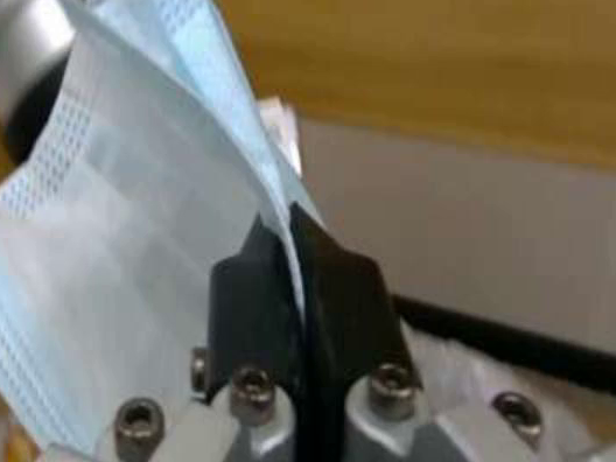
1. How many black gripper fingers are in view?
Two fingers
2. Measure the mask at [114, 223] to the point at [376, 358], straight line. Use m. Digits only.
0.089
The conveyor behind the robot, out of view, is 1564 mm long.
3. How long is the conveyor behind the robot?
1564 mm
4. quick check: the mask at [114, 223] or the point at [573, 386] closer to cam?
mask at [114, 223]
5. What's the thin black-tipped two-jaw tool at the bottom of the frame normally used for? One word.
Gripping
6. Which lies at a shorter distance from the camera: the point at [376, 358] or the point at [567, 184]?
point at [376, 358]
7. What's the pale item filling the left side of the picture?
It's a light blue disposable face mask.
8. Which is closer to where the photo was taken from, the point at [204, 180] or the point at [582, 230]?
point at [204, 180]
